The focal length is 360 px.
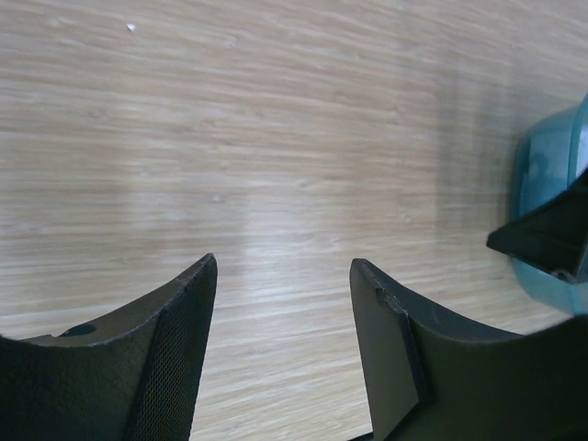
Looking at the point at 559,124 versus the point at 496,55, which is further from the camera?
the point at 496,55

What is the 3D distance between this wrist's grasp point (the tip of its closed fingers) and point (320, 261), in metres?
0.139

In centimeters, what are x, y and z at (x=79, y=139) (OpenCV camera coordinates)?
(-12.8, -4.9, 21.2)

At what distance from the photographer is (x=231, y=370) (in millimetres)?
257

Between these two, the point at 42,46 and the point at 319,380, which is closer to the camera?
the point at 42,46

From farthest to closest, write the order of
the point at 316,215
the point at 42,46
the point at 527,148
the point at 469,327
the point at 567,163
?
the point at 527,148, the point at 567,163, the point at 316,215, the point at 42,46, the point at 469,327

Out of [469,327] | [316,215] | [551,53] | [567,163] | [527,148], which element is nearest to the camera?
[469,327]

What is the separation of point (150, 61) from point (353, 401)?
11.89 inches

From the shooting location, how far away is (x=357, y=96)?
29.8 centimetres

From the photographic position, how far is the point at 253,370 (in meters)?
0.264

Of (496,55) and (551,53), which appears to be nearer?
(496,55)

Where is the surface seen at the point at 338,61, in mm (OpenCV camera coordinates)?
(35, -130, 289)

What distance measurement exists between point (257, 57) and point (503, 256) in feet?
1.056

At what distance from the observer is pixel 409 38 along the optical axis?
320mm

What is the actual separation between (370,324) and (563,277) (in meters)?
0.207

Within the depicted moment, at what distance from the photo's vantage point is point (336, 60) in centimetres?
28.8

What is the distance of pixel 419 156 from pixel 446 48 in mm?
110

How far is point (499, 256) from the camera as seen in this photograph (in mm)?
383

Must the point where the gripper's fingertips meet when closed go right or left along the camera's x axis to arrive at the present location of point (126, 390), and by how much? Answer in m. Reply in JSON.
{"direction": "left", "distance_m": 0.027}

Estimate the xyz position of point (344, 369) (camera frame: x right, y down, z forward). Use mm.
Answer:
(42, 123, 300)

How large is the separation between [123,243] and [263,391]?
0.148 metres

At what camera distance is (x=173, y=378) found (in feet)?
0.303

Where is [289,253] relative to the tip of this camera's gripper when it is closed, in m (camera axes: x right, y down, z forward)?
(0.000, 0.005, 0.125)

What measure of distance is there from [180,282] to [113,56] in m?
0.177

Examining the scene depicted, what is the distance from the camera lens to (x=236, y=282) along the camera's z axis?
0.257m

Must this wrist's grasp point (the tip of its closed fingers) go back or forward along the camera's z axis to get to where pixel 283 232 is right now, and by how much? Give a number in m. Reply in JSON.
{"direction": "forward", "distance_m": 0.122}

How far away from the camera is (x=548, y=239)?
261 millimetres
